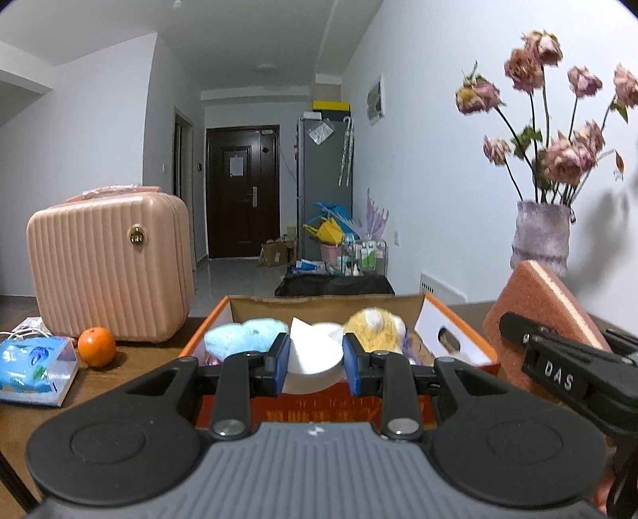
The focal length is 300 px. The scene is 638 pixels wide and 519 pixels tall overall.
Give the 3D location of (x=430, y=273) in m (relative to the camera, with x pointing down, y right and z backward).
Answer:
(0.032, 0.572, -1.437)

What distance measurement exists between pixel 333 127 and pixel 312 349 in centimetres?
304.1

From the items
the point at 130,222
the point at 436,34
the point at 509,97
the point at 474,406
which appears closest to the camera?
the point at 474,406

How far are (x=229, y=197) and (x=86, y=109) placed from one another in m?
2.747

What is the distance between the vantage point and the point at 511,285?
0.186 metres

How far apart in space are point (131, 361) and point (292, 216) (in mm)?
4482

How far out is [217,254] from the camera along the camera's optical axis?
4.680 metres

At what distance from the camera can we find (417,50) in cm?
128.1

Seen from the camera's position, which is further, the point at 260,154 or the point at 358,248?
the point at 260,154

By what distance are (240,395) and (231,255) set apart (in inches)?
191.00

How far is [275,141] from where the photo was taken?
4.414 metres

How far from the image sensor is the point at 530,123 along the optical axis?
0.652 meters

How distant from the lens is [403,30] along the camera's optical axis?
137.6 centimetres

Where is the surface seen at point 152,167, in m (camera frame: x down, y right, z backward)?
(-0.967, -1.593, -2.453)

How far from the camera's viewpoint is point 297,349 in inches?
5.88

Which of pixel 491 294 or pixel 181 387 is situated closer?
pixel 181 387

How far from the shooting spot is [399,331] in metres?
0.293
